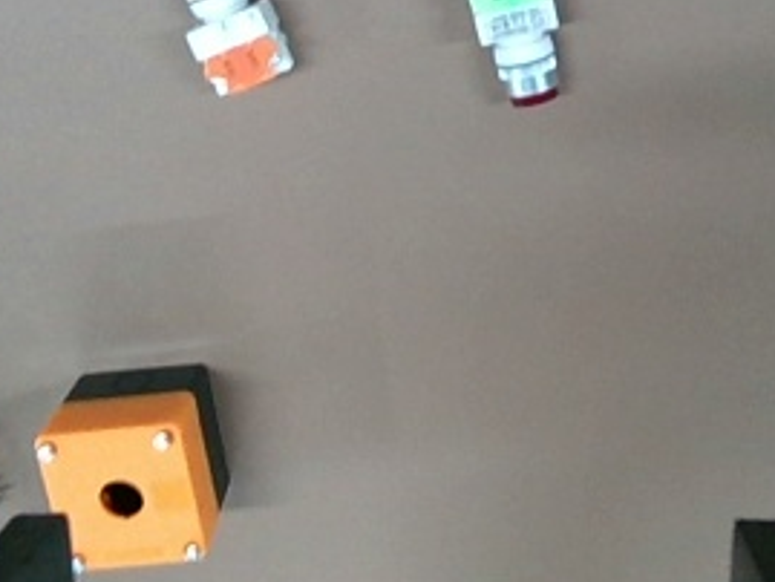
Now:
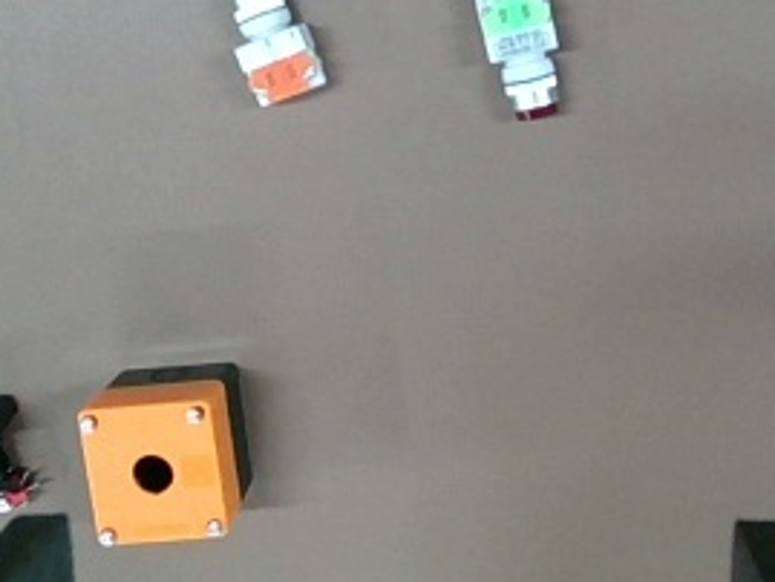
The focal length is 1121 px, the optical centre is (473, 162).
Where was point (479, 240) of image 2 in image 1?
[470, 231]
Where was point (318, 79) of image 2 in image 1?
[283, 64]
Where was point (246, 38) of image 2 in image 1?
[199, 20]
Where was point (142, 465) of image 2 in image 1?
[109, 491]
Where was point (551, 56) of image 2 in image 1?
[550, 35]
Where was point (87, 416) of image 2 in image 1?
[45, 442]
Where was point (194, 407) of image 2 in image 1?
[162, 431]
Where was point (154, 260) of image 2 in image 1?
[108, 259]
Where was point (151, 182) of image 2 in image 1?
[99, 176]
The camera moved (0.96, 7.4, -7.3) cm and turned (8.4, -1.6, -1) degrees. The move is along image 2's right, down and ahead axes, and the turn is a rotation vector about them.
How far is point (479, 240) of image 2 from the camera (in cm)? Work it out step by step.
Match in image 1: (470, 231)
Lens distortion: small
Corrected for the turn = (470, 231) rotated by (-8.4, 1.6, 1) degrees = (499, 399)
Parallax in y = 399 - 240 = 159 px
Pixels from centre = 399 - 162 = 237 px
Depth = (focal length × move down - pixels from centre × move ahead) / parallax = (1121 × 7.4 - 237 × (-7.3)) / 159 = (8295.4 - (-1730.1)) / 159 = 10025.5 / 159 = 63.1 cm
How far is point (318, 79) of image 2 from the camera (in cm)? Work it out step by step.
Match in image 1: (283, 64)
Lens distortion: small
Corrected for the turn = (283, 64) rotated by (-8.4, 1.6, 1) degrees = (316, 226)
Parallax in y = 226 - 79 = 147 px
Pixels from centre = 226 - 162 = 64 px
Depth = (focal length × move down - pixels from centre × move ahead) / parallax = (1121 × 7.4 - 64 × (-7.3)) / 147 = (8295.4 - (-467.2)) / 147 = 8762.6 / 147 = 59.6 cm
